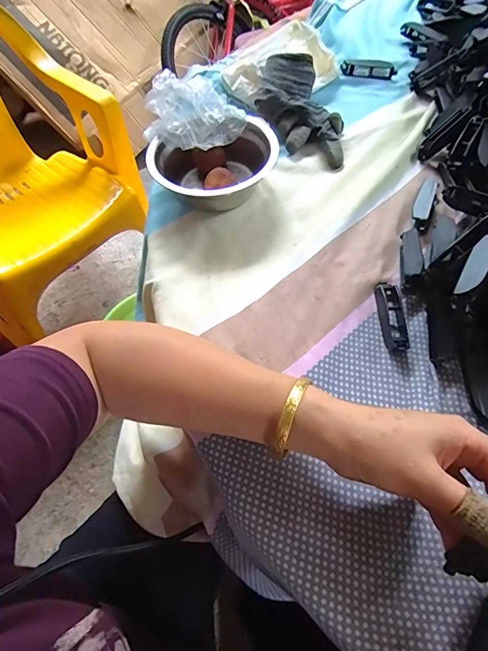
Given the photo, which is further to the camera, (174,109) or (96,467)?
(96,467)

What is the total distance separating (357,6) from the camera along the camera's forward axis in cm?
68.1

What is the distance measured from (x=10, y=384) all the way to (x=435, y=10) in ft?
2.680

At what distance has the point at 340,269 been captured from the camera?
0.386m

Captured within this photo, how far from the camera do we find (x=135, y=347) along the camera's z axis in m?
0.298

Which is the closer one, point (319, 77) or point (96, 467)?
point (319, 77)

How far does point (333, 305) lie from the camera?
367mm

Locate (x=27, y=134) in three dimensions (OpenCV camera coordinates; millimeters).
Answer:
(-1170, -1033, 2157)

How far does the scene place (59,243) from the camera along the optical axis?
1.023m

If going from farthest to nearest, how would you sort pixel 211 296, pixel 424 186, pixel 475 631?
pixel 424 186 → pixel 211 296 → pixel 475 631

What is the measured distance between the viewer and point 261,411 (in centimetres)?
26.4

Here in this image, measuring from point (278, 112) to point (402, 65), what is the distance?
0.763ft

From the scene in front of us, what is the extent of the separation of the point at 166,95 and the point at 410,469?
16.66 inches

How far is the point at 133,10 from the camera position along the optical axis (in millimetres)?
1750

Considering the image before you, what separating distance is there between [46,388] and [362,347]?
0.824ft

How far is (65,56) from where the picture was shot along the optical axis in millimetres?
1744

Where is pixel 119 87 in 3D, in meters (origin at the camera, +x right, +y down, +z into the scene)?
(-0.548, -1.047, 1.762)

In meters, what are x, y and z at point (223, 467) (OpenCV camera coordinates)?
(-0.015, 0.107, 0.301)

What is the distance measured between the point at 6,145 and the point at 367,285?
127.0cm

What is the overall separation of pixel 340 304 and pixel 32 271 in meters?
0.882

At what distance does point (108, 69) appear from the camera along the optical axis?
1831 mm

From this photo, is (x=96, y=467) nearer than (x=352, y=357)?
No

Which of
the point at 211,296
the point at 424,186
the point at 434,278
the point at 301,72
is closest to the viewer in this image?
the point at 434,278
